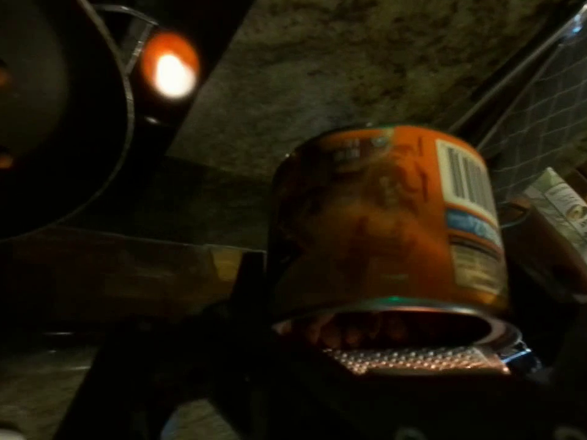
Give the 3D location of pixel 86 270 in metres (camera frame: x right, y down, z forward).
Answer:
(-0.192, 0.047, 0.417)

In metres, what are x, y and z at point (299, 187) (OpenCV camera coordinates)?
(0.002, -0.010, 0.141)

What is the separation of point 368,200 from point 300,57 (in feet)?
0.935

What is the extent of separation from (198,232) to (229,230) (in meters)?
0.037

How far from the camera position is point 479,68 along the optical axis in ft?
1.529

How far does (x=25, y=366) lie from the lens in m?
0.286

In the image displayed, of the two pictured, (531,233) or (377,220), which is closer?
(377,220)

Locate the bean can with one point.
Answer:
(389, 220)

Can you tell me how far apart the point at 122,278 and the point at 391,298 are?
37.4 cm

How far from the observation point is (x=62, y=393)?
30.9 centimetres

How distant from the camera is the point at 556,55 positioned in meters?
0.456

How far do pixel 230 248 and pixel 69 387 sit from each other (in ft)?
0.869

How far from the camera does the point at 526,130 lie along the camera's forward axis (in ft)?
1.750

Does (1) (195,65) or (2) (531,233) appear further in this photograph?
(2) (531,233)

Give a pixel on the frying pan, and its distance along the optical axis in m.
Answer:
(40,116), 0.276 m

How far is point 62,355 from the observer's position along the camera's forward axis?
0.964 feet

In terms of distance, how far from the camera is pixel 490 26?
0.429 m

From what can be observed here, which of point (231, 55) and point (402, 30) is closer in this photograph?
point (231, 55)

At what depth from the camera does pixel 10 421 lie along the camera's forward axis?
0.311 m
